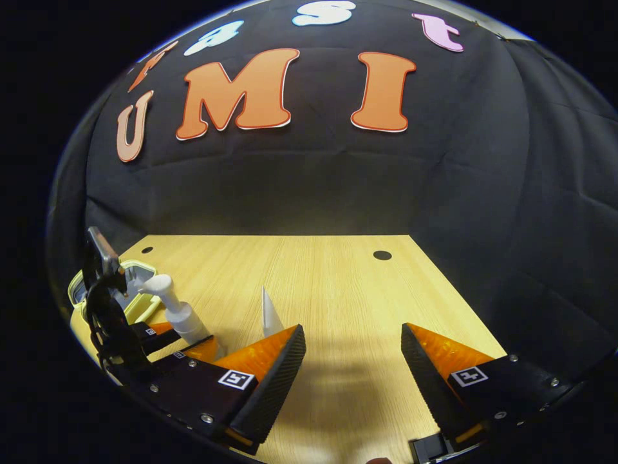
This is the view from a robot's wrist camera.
which is deeper the spot at pixel 259,173 or the spot at pixel 416,296
Options: the spot at pixel 416,296 | the spot at pixel 259,173
Answer:
the spot at pixel 259,173
Now find how far the spot at pixel 231,252 is from the spot at pixel 278,310.
Options: 0.144 m | 0.312 m
Answer:
0.312 m
Of the spot at pixel 378,339 and the spot at pixel 360,174, which has the smaller depth?
Options: the spot at pixel 378,339 | the spot at pixel 360,174
Answer:
the spot at pixel 378,339
